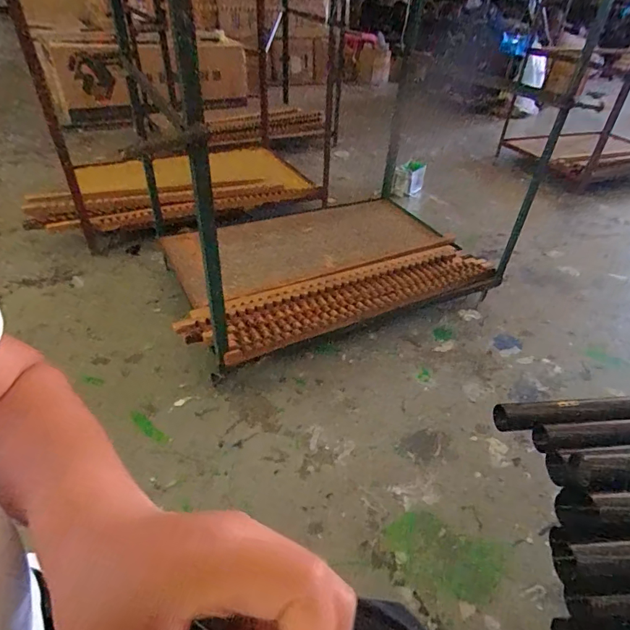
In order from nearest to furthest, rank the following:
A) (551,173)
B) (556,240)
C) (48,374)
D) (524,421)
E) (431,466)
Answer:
(48,374)
(524,421)
(431,466)
(556,240)
(551,173)

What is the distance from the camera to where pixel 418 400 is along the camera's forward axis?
1093 millimetres

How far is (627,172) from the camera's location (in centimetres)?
208.9

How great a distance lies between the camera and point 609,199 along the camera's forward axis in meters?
2.029

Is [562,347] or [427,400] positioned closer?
[427,400]

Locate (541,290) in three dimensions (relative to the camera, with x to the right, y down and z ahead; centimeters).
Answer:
(81.7, -8.7, 151.1)

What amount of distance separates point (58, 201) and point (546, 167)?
216.9 cm

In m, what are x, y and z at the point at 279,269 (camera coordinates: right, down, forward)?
(-0.110, -0.142, 1.371)

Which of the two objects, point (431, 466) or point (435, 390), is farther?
point (435, 390)

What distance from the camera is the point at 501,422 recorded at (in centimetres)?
36.1

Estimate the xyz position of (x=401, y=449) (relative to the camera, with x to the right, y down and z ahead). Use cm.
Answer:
(20.2, 31.5, 97.4)

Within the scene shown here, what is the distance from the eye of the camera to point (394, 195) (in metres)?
1.971

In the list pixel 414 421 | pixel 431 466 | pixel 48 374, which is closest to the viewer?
pixel 48 374

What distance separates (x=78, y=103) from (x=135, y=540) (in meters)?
2.728

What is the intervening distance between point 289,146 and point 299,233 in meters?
0.955

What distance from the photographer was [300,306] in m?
1.158

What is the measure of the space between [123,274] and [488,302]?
3.998 ft

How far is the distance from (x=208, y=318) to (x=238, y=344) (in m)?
0.128

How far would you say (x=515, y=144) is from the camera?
2376 millimetres

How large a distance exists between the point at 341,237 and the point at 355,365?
0.572 metres

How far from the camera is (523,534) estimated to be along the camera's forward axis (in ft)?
2.711

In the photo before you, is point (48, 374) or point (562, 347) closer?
point (48, 374)

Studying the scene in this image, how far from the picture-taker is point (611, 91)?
86.40 inches
